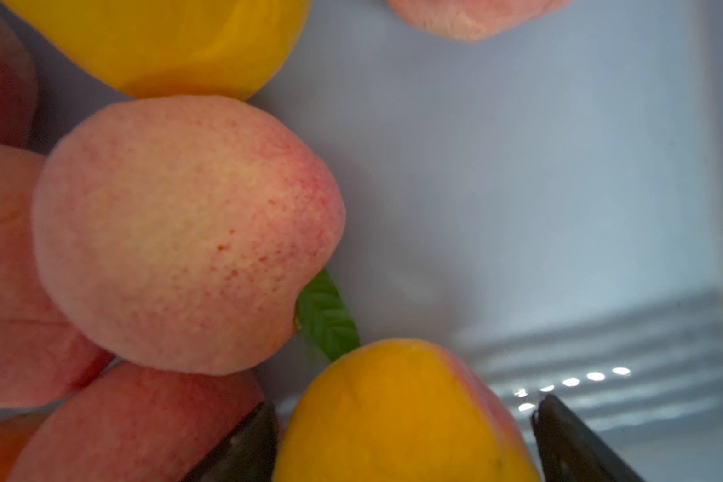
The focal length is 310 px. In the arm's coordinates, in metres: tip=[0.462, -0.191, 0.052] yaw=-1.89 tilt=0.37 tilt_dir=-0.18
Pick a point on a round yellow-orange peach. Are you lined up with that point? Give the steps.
Round yellow-orange peach: at (405, 429)
Where the gripper would land: (412, 357)
Error right in the picture ≈ 0.002 m
Error up in the picture ≈ 0.017 m, after correcting for the viewing angle (in raw pixels, the point is below the landing spot)
Picture right, in the arm's axes = (cos(yaw), sin(yaw)) = (cos(-1.89), sin(-1.89)) = (-0.314, -0.949)
Picture up, in the arm's axes = (-sin(yaw), cos(yaw)) = (0.949, -0.314)
Move = error right × picture right + error up × picture up = 0.002 × (-0.314, -0.949) + 0.017 × (0.949, -0.314) = (0.016, -0.007) m
Goal = tip + move = (0.462, -0.191) + (0.016, -0.007) = (0.478, -0.198) m
Distance to move = √(0.016² + (-0.007)²) = 0.017 m
Lined up (within 0.02 m)? 0.017 < 0.02, so yes
